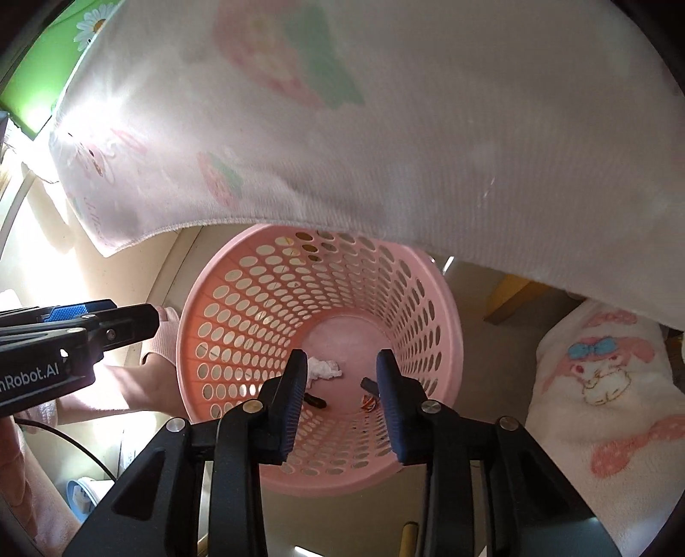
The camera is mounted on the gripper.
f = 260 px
Compare point (376, 210) with point (257, 282): which one is closer to the camera? Tell me briefly. The nearer one is point (376, 210).
What's the depth to the pink perforated trash basket at (240, 300) (centimetres)? A rough figure will do. Tell me briefly. Close to 28 centimetres.
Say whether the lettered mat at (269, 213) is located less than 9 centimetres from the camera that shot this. I can't see the lettered mat here.
Give the pixel coordinates of a small orange scrap. (368, 402)
Give the pixel coordinates of a pink-and-white cartoon tablecloth. (407, 129)
Can you tell how far point (514, 387) is from the camera (centimetres)? A rough figure will do. Tell me briefly. Looks like 33 centimetres.
